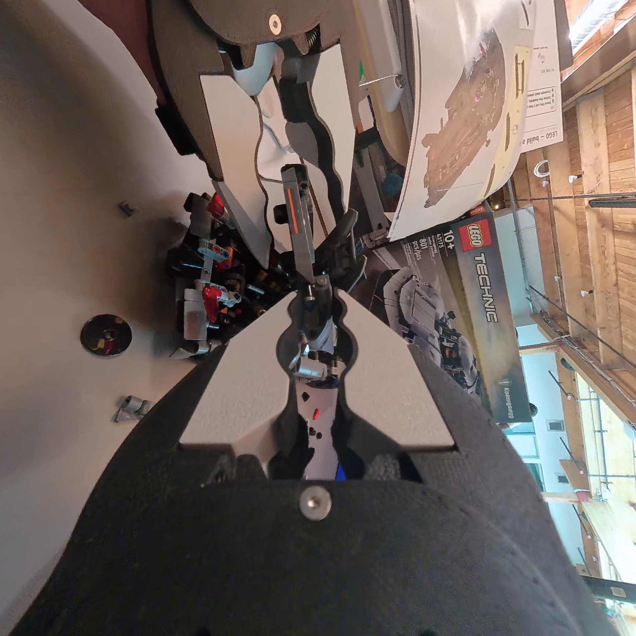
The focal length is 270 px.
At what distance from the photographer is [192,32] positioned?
104mm

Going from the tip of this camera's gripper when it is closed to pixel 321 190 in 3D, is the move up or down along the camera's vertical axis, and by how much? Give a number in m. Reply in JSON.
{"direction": "up", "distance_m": 0.232}

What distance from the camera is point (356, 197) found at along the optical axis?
50.52 inches

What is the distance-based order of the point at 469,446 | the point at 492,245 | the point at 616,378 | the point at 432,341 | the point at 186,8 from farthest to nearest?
the point at 616,378
the point at 432,341
the point at 492,245
the point at 186,8
the point at 469,446

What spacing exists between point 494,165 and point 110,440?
1.595 feet

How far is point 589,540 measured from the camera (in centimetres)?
485.9

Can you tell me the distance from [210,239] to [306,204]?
7.5 cm

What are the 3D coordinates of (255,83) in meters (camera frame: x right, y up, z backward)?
(-0.034, 0.125, -0.143)

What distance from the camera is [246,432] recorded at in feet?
0.214

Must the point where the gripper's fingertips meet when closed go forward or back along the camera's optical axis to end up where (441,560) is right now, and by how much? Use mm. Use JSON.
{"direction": "back", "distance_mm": 110}

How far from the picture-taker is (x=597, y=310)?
4.312 meters

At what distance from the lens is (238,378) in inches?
3.17

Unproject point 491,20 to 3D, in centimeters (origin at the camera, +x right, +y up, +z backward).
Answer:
(18.0, 31.0, -27.8)

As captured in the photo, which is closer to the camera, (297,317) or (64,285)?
(297,317)

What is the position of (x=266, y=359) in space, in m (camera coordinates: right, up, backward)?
(-0.017, -0.014, -0.087)

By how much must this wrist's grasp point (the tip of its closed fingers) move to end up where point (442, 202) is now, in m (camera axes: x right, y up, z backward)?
(0.164, 0.137, -0.200)

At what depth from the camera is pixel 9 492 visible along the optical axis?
0.359 feet

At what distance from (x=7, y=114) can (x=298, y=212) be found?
0.153m

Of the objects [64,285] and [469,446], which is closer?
[469,446]

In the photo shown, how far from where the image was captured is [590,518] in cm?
493.3

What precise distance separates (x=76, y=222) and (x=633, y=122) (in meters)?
5.082

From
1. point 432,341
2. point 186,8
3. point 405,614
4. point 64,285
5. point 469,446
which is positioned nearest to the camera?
point 405,614

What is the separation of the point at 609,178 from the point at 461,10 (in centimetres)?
550.2

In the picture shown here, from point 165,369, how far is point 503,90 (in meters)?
0.448

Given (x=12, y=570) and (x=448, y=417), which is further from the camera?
(x=12, y=570)

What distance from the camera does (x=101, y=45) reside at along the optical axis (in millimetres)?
185

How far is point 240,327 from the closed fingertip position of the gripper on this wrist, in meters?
0.064
